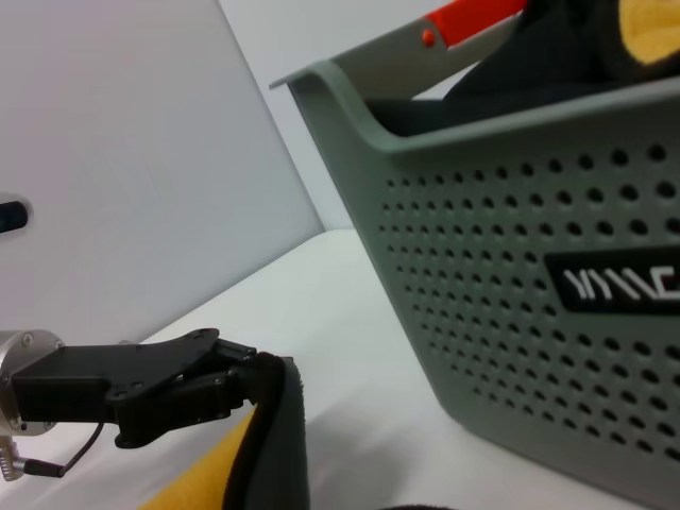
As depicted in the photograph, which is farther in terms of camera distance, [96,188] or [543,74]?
[96,188]

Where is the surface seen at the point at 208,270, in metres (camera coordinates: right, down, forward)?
(-0.173, 0.017, 0.805)

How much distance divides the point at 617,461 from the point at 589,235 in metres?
0.100

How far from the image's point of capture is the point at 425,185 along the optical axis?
241 mm

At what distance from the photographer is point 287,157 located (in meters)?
0.866

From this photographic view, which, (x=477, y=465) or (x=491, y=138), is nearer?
(x=491, y=138)

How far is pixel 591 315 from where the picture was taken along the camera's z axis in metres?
0.211

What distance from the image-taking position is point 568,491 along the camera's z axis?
277 millimetres

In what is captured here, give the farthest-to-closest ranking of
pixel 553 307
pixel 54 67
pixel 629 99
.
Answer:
pixel 54 67
pixel 553 307
pixel 629 99

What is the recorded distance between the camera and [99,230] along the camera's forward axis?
2.390 ft

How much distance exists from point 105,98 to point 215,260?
0.226m

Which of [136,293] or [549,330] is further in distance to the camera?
[136,293]

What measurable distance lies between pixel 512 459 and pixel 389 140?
16.9 centimetres

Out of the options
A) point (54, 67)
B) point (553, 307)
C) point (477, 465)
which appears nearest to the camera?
point (553, 307)

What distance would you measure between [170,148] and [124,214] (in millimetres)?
96

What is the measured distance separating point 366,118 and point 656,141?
0.110 metres

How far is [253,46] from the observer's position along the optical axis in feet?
2.566

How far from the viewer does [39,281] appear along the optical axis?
69.7 centimetres

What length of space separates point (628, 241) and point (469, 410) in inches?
6.05

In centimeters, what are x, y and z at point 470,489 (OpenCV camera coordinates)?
(5.7, 10.9, 30.2)

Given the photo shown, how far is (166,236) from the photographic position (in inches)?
30.40

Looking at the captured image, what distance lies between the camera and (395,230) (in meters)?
0.276

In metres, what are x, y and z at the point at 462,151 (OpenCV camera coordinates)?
(0.038, -0.035, 0.214)
